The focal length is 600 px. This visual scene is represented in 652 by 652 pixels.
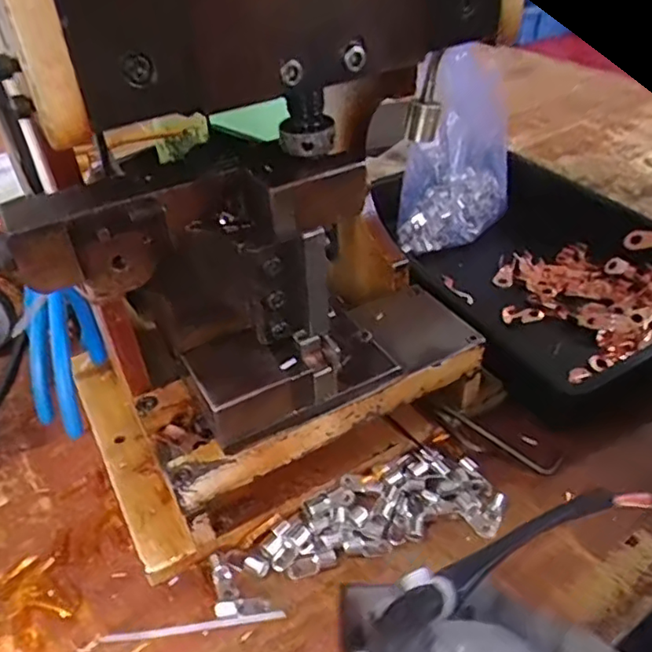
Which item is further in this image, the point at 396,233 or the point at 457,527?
the point at 396,233

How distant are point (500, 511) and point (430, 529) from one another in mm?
50

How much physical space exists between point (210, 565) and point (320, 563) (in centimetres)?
7.3

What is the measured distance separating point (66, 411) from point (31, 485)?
110 mm

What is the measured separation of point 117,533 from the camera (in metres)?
0.42

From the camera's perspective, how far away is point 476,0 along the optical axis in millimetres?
302

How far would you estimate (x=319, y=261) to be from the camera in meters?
0.32

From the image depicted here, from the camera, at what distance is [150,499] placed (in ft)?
1.39

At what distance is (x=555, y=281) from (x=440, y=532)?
32.5 centimetres

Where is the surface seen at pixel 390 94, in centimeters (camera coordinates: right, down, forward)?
(4.8, -17.0, 44.0)

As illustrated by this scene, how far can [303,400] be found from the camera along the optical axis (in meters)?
0.38

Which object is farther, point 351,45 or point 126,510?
point 126,510

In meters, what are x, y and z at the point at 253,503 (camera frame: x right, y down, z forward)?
(-0.051, 0.124, 0.419)

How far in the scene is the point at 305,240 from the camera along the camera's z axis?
1.017 ft

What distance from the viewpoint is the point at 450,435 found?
45.6cm

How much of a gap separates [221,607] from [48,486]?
0.594ft

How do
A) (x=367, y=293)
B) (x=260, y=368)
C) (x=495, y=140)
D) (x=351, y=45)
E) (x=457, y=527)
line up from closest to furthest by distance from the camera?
(x=351, y=45)
(x=260, y=368)
(x=457, y=527)
(x=367, y=293)
(x=495, y=140)

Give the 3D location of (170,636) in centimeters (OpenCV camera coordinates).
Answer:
(-9.5, 19.0, 36.7)

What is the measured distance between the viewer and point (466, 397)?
470 mm

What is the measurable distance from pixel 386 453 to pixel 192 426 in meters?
0.15

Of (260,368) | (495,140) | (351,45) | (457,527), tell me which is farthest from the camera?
(495,140)

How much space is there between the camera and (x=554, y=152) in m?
0.98

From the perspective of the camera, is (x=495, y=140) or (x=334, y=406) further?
(x=495, y=140)
